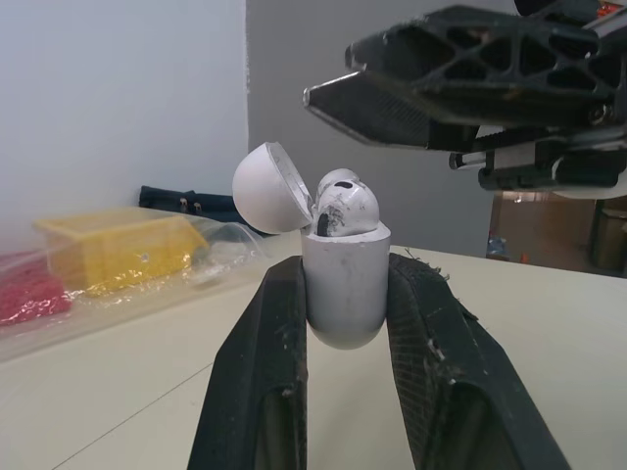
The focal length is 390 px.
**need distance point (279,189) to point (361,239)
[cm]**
2.0cm

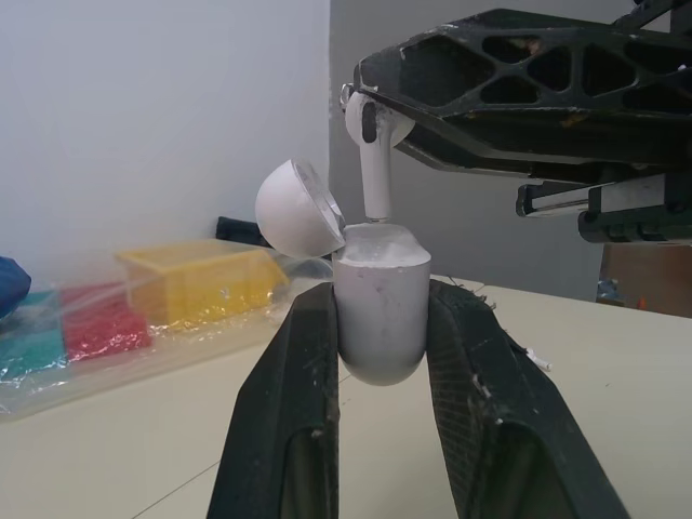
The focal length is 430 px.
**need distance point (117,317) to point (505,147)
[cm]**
45.3cm

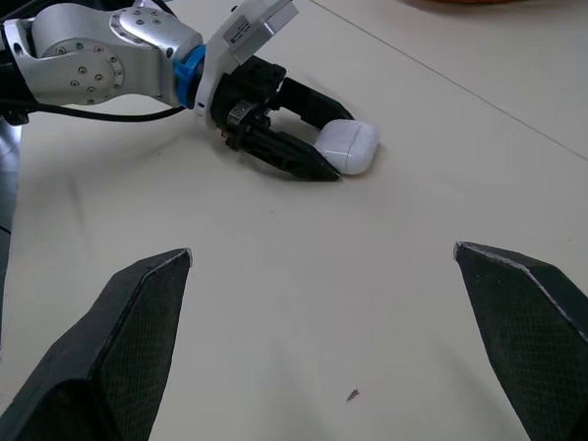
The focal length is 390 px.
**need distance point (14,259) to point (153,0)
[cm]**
22.8cm

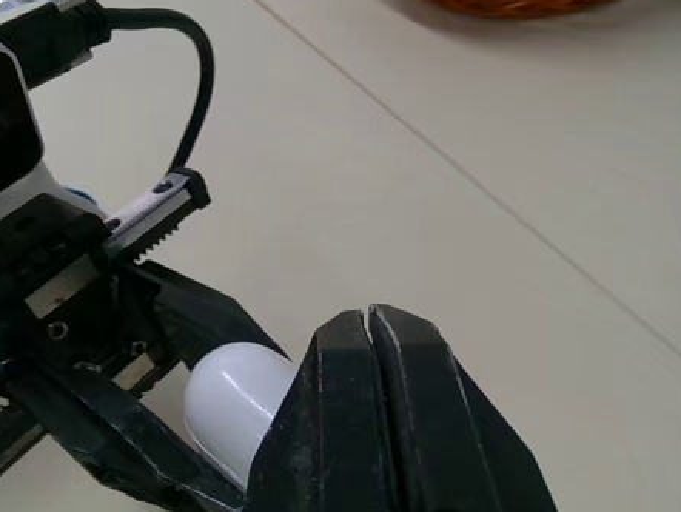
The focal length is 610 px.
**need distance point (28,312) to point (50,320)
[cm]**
0.7cm

